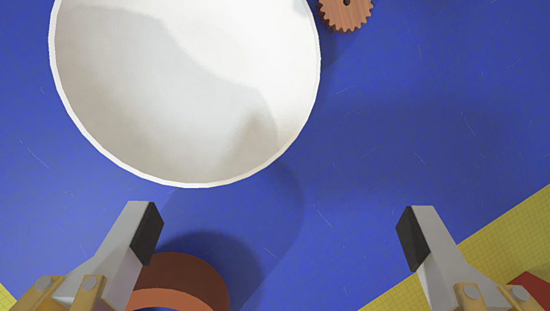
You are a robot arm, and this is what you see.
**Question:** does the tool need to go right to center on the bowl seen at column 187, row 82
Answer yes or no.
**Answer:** No.

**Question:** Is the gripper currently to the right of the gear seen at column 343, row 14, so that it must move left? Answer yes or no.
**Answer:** No.

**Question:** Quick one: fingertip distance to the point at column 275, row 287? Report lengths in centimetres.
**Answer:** Looks like 15.3 cm.

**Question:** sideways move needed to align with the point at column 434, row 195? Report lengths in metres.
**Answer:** Estimate: 0.147 m right.

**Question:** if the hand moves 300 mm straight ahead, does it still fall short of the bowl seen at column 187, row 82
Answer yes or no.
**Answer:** No.

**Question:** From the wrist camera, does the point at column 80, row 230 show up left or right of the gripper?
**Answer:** The point at column 80, row 230? left.

